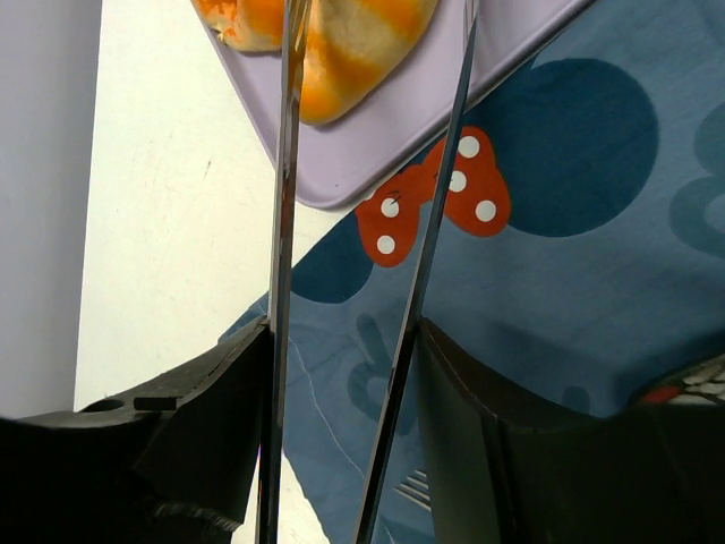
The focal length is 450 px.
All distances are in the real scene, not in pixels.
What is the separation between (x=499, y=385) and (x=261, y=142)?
0.233 m

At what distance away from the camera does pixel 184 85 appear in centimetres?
32.0

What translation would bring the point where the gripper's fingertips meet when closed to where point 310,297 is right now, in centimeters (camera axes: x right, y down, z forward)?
(-2.4, -0.6, 11.2)

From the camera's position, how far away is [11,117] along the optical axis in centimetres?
37.6

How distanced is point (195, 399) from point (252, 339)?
0.041 meters

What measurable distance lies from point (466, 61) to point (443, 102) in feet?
0.066

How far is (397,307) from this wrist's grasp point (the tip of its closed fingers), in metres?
0.086

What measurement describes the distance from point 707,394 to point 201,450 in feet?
0.521

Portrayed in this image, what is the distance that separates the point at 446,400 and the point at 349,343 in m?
0.162

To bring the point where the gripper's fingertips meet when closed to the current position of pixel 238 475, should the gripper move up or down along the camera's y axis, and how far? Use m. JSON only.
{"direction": "down", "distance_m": 0.031}

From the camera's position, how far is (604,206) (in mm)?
177

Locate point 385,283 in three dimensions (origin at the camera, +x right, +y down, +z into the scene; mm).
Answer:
(12, 3, 234)

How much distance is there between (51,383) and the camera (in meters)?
0.476

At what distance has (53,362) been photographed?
1.541 feet

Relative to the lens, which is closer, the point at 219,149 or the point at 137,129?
the point at 219,149

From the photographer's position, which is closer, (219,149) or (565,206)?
(565,206)

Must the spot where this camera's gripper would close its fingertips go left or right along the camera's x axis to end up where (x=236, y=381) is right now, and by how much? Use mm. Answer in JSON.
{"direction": "left", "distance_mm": 23}

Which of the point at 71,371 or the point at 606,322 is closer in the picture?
the point at 606,322

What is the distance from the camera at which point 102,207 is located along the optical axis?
0.402 meters

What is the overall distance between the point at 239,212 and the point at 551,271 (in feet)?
0.662

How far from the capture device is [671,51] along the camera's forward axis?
159 mm

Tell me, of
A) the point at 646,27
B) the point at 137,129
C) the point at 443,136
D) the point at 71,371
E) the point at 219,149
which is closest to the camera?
the point at 646,27

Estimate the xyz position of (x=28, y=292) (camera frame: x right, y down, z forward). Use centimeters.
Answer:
(-33.0, 1.4, 43.3)

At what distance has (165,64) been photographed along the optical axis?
12.99 inches

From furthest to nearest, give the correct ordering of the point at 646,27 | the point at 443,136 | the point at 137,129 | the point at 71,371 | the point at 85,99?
the point at 71,371
the point at 85,99
the point at 137,129
the point at 443,136
the point at 646,27

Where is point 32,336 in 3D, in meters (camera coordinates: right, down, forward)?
(-0.338, 0.058, 0.449)

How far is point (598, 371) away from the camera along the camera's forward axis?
0.599 ft
